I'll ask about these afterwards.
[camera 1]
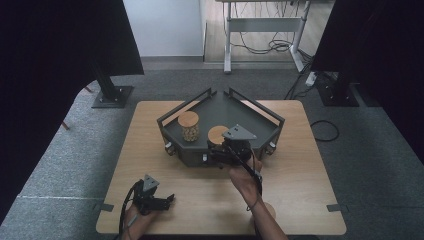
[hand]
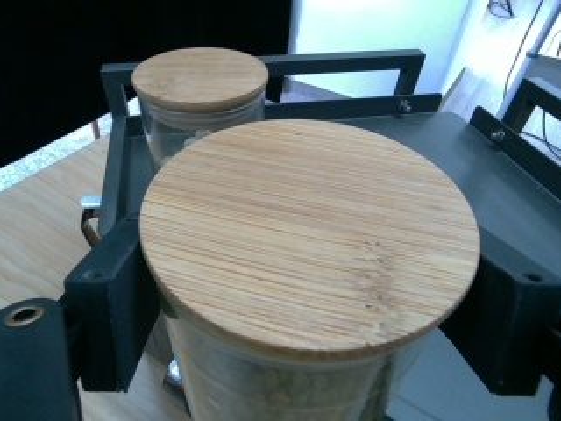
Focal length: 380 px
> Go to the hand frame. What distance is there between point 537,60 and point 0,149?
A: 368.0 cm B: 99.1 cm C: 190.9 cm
C
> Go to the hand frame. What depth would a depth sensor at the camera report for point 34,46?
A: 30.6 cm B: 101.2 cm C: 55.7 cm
B
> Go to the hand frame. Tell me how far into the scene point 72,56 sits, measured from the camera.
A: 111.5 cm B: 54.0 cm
A
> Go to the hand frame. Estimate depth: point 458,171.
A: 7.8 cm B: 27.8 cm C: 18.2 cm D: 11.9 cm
B
